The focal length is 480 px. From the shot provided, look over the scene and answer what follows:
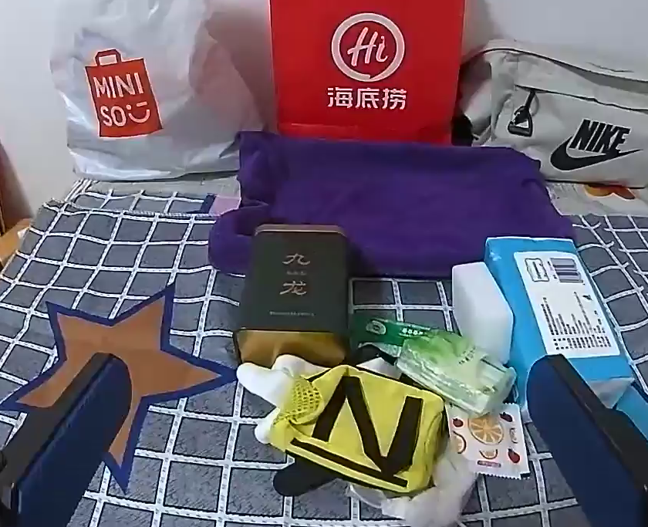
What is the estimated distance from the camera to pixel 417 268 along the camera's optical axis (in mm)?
430

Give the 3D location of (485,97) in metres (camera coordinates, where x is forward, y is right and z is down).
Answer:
(0.568, 0.212, -0.214)

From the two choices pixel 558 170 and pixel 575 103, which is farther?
pixel 558 170

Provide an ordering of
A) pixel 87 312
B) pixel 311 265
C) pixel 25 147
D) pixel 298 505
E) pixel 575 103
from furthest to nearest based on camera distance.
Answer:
pixel 25 147 > pixel 575 103 > pixel 87 312 > pixel 311 265 > pixel 298 505

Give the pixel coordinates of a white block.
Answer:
(485, 309)

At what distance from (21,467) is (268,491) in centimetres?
24.7

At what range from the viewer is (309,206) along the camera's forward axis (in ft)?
1.708

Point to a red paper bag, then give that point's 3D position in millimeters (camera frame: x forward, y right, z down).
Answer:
[369,42], at (501, 53, -252)

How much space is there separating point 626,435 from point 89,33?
0.535 metres

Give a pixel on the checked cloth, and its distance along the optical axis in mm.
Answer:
(200, 521), 267 mm

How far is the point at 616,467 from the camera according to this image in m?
0.067

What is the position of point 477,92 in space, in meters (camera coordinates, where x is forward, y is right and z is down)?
(0.573, 0.202, -0.222)

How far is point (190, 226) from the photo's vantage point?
1.632 feet

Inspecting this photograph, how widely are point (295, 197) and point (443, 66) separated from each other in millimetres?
236

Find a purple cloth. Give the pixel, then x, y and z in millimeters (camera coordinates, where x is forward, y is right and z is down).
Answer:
(400, 197), at (540, 89, -76)

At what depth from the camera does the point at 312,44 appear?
0.507 m

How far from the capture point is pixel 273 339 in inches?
12.76

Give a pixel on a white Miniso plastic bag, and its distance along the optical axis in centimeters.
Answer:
(138, 50), 42.6 centimeters

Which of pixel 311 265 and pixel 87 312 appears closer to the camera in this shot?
pixel 311 265

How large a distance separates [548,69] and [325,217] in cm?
34.0

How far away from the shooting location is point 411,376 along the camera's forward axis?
0.317m

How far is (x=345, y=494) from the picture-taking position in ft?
0.933

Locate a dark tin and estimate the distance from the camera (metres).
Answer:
[296, 289], 0.343 metres
